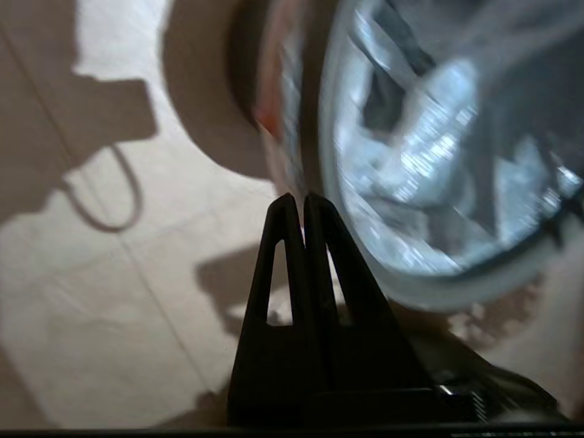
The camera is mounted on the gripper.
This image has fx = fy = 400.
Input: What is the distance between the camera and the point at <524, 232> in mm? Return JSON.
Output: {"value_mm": 286}
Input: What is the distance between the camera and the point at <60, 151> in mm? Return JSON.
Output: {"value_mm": 393}
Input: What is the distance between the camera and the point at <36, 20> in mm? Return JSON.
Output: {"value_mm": 343}
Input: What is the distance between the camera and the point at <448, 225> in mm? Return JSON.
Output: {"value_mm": 298}
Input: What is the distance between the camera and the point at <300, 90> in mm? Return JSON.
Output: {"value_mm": 180}
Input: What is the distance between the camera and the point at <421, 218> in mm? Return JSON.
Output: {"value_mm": 303}
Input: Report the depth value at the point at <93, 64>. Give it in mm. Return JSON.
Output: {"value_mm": 373}
